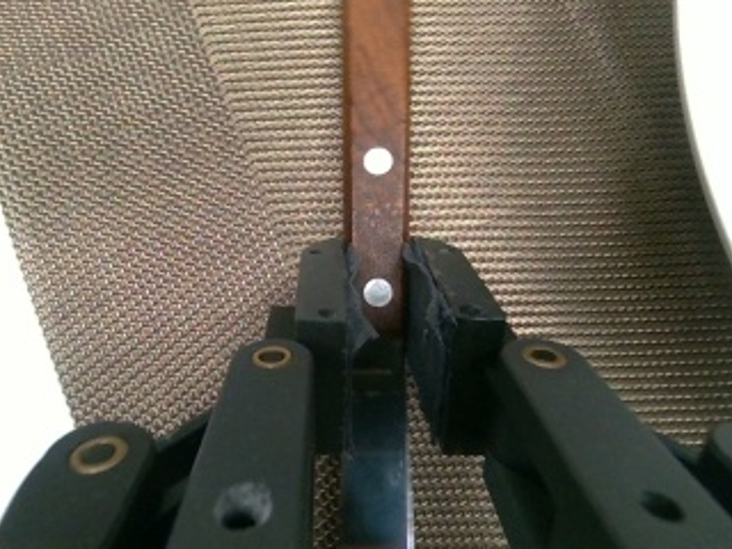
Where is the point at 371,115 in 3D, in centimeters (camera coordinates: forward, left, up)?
(9.5, -0.1, 3.0)

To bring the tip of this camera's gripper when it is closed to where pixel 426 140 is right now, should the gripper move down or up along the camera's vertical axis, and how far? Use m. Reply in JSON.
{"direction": "up", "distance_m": 0.033}

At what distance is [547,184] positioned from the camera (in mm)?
118

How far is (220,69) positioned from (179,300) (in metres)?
0.056

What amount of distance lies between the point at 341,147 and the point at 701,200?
3.29 inches

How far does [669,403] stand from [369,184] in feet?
0.272

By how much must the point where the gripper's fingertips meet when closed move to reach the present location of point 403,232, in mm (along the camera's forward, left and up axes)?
(-15, -6, 10)

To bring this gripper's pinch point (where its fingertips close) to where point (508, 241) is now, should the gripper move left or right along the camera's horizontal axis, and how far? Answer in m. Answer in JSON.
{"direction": "right", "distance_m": 0.032}

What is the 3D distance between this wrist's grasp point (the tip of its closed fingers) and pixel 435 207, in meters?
0.023

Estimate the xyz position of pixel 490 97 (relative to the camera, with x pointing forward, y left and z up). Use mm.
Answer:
(120, -29, 42)

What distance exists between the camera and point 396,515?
0.297 ft

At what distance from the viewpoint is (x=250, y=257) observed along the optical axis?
0.112 meters

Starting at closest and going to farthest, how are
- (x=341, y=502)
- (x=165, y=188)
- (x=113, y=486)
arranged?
(x=113, y=486)
(x=341, y=502)
(x=165, y=188)

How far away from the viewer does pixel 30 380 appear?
10.6 centimetres

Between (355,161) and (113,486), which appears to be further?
(355,161)

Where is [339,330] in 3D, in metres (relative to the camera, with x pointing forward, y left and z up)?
(0.075, 0.004, -0.008)

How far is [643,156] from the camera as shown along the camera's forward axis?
12.0cm

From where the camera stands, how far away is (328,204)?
0.113m

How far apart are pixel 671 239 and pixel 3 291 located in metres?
0.154

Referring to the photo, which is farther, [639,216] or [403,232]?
[639,216]

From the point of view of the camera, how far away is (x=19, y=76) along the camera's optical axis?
11.3cm

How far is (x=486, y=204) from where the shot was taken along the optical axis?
0.384ft

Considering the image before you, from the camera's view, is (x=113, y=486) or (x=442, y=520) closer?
(x=113, y=486)

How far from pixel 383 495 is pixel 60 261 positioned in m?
0.087

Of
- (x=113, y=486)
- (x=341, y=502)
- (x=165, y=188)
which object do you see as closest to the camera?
(x=113, y=486)

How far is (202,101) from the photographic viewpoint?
0.379 ft
